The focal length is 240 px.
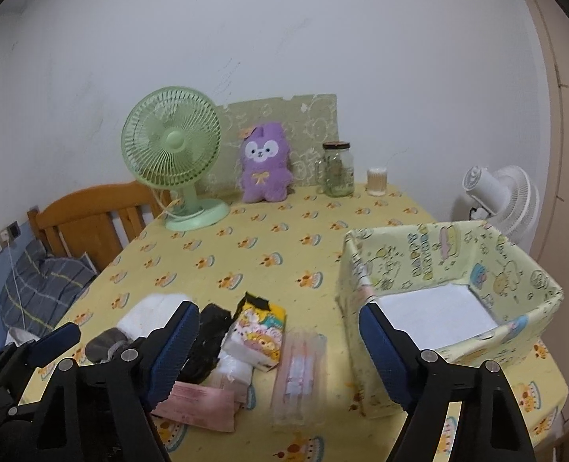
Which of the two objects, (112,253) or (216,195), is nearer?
(216,195)

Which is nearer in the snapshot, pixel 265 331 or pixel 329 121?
pixel 265 331

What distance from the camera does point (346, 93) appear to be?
60.4cm

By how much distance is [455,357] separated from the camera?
0.095 meters

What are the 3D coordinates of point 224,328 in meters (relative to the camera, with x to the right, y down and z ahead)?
(-0.063, 0.102, 0.236)

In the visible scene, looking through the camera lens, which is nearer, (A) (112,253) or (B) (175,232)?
(B) (175,232)

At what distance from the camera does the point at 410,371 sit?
0.206 ft

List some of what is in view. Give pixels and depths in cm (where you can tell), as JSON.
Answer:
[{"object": "white floor fan", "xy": [498, 199]}, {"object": "yellow-green cartoon fabric box", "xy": [451, 286], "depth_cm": 25.4}, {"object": "cartoon tissue pack", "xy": [257, 332], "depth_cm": 21.2}, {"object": "clear pink-striped packet", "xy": [301, 373]}]

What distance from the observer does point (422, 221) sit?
0.454m

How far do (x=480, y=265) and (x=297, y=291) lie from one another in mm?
245

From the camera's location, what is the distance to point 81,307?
0.296 meters

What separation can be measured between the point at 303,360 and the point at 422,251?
6.67 inches

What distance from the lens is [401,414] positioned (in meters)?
0.143

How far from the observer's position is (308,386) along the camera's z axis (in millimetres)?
174

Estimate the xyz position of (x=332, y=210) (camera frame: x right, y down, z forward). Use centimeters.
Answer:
(10.9, -4.7, 54.5)

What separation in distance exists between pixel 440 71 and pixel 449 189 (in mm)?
415

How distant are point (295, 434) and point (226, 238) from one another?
384 mm

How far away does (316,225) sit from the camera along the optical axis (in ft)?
1.600
